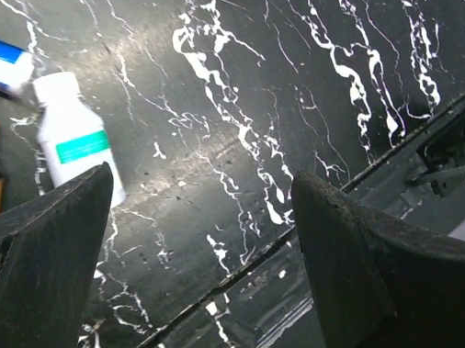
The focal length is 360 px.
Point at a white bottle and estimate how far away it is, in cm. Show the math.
Location: (73, 139)
Edges: (44, 152), (105, 133)
Size in pixels = sqrt((105 - 44)**2 + (152 - 133)**2) = 64 px
Real size ~ 4.1 cm
Depth = focal length * real size / size in pixels = 360 * 4.1 / 64 = 23.1 cm
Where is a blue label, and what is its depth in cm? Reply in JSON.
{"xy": [1, 50], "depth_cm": 23.8}
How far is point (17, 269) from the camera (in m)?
0.076
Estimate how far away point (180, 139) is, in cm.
31.1
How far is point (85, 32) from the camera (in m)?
0.285
